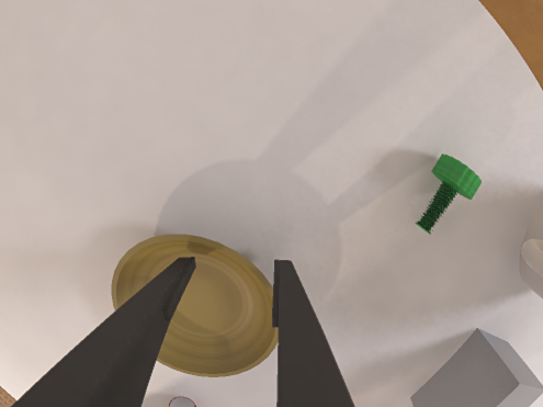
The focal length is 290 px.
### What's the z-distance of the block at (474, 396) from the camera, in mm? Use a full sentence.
The camera is separated from the block at (474, 396) by 126 millimetres.

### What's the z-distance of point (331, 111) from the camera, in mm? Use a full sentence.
The camera is separated from point (331, 111) by 125 millimetres.

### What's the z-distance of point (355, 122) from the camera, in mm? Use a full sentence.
The camera is separated from point (355, 122) by 126 millimetres.

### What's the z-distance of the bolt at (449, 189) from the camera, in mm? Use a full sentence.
The camera is separated from the bolt at (449, 189) by 118 millimetres.

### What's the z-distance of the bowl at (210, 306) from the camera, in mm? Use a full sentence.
The camera is separated from the bowl at (210, 306) by 151 millimetres.

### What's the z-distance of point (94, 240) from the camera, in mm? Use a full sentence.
The camera is separated from point (94, 240) by 147 millimetres.

